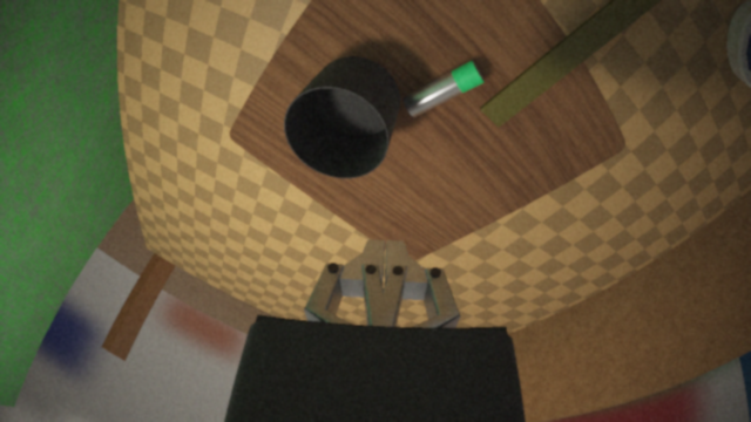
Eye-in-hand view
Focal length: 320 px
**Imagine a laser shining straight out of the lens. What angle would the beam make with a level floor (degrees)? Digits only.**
42

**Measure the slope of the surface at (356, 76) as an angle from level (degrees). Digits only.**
90

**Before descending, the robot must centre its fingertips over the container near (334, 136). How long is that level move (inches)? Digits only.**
2.5

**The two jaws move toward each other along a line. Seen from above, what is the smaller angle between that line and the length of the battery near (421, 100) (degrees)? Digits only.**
38

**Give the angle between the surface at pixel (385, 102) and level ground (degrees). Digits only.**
90

